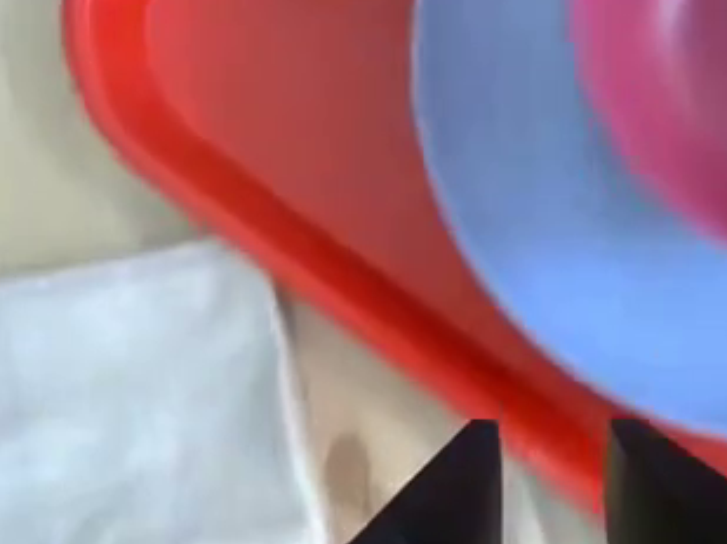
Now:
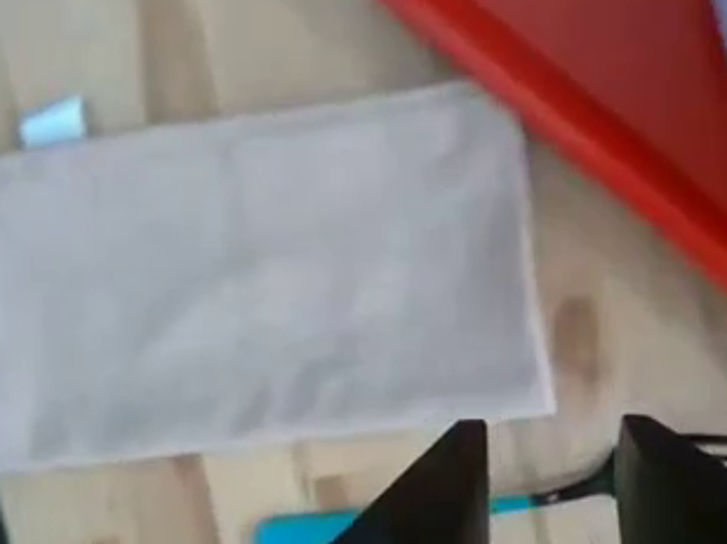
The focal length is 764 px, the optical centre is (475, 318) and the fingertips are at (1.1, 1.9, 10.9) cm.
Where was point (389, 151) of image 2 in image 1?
[151, 307]
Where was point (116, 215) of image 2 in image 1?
out of view
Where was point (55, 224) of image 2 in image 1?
out of view
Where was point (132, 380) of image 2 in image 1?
out of view
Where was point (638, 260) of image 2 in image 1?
[399, 395]
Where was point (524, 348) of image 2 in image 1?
[292, 487]
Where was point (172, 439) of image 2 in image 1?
out of view
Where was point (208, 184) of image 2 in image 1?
out of view
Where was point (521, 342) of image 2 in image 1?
[289, 481]
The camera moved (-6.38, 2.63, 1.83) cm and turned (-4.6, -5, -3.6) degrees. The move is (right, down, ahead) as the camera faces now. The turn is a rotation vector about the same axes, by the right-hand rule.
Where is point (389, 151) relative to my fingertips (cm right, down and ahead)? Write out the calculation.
In image 1: (151, 307)
Lens distortion: small
Corrected for the turn = (151, 307) rotated by (4.6, 5, 3.6) degrees = (229, 229)
Disparity in x = 229 - 389 = -160 px
Pixels from centre = 229 - 475 = -246 px
Depth = (focal length * move right - pixels from centre * move ahead) / disparity = (764 * (-6.38) - (-246) * 1.83) / (-160) = (-4874.32 - (-450.18)) / (-160) = -4424.14 / (-160) = 27.7 cm
Right of the camera = (x - centre x) * depth / focal length = (389 - 475) * 27.7 / 764 = -3.1 cm
Down from the camera = (y - centre y) * depth / focal length = (151 - 318) * 27.7 / 764 = -6.1 cm
Offset = (right, down, depth) - fingertips = (-3.1, -6.1, 27.7) - (1.1, 1.9, 10.9) = (-4.2, -8.0, 16.8) cm
Between the fingers? no
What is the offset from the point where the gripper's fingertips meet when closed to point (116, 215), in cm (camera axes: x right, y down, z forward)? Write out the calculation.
In image 1: out of view, so can't triangulate
Depth by eye ~ 29.2 cm
Right of the camera = (x - centre x) * depth / focal length = (116 - 475) * 29.2 / 764 = -13.7 cm
Down from the camera = (y - centre y) * depth / focal length = (215 - 318) * 29.2 / 764 = -3.9 cm
Offset = (right, down, depth) - fingertips = (-13.7, -3.9, 29.2) - (1.1, 1.9, 10.9) = (-14.8, -5.8, 18.3) cm
Between the fingers? no
